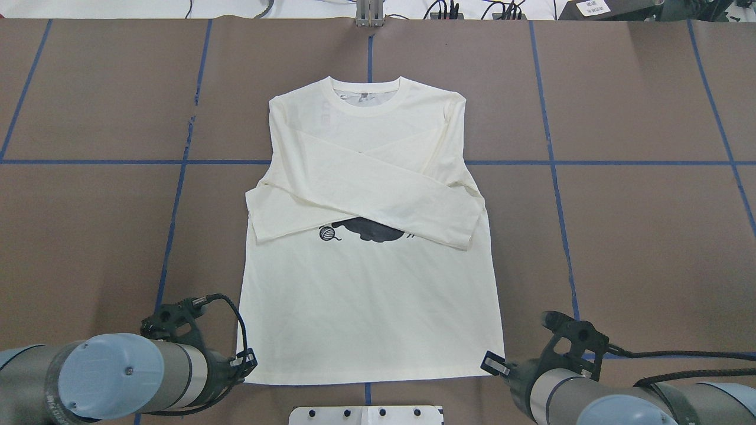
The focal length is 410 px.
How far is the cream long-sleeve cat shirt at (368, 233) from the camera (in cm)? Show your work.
Edges: (364, 84), (372, 382)
Physical span ≈ 64.4 cm
Apparent span = √((372 - 364)² + (382 - 84)²) = 298 px
Distance = focal length × physical span / apparent span = 410 × 64.4 / 298 = 88.6 cm
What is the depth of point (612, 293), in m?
0.80
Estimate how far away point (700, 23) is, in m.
1.04
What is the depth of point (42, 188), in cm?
86.5
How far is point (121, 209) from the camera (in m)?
0.85
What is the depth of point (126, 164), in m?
0.89
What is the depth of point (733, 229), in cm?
85.7
